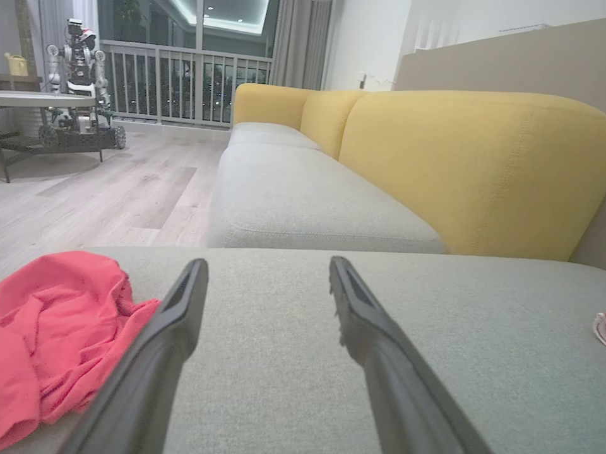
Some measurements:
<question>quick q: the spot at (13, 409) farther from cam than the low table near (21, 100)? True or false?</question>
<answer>false</answer>
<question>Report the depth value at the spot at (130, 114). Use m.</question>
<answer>3.657 meters</answer>
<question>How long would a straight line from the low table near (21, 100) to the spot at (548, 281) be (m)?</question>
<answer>2.310 meters</answer>
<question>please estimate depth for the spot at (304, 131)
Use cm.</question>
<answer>267.6 centimeters</answer>
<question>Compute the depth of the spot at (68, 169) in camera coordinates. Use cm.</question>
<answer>195.5 centimeters</answer>
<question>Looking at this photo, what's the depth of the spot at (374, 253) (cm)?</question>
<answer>53.3 centimeters</answer>
